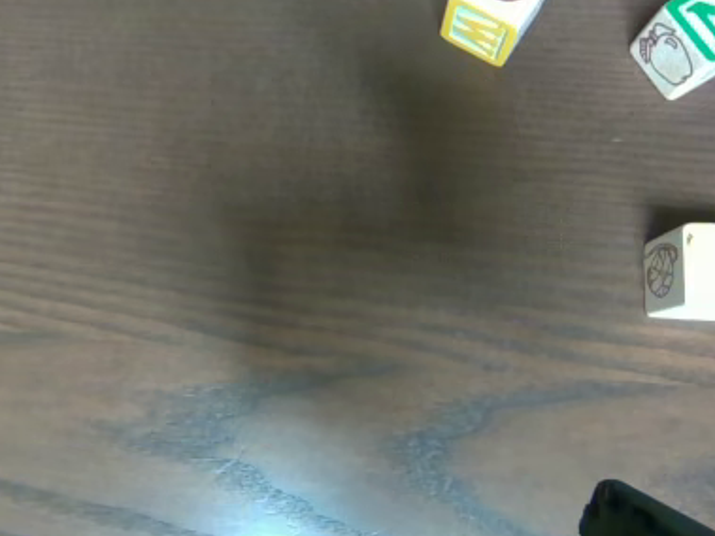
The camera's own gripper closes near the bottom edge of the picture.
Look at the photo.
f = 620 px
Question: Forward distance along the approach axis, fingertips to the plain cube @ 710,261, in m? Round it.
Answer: That'd be 0.12 m.

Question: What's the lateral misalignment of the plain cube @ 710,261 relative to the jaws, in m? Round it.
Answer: 0.15 m right to line up with the plain cube @ 710,261.

